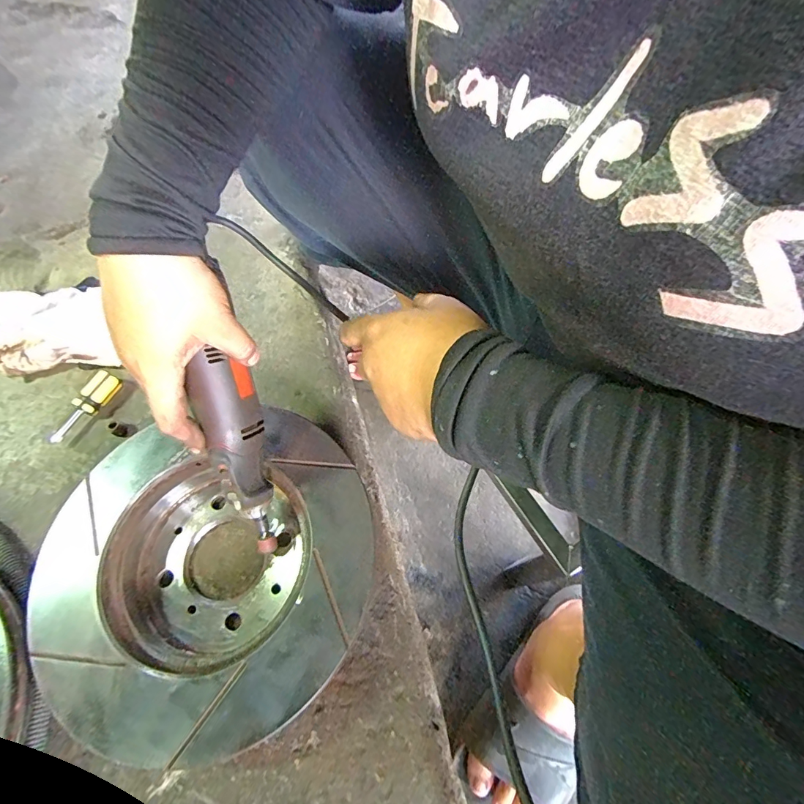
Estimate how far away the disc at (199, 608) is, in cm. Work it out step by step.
Edges: (150, 425), (148, 769)
Physical size ~ 27.4 cm
Size in the image = sqrt((150 - 148)**2 + (769 - 425)**2) = 344 px
Focal length ~ 420 px
Distance from the camera = focal length * physical size / size in the image = 420 * 27.4 / 344 = 33.5 cm
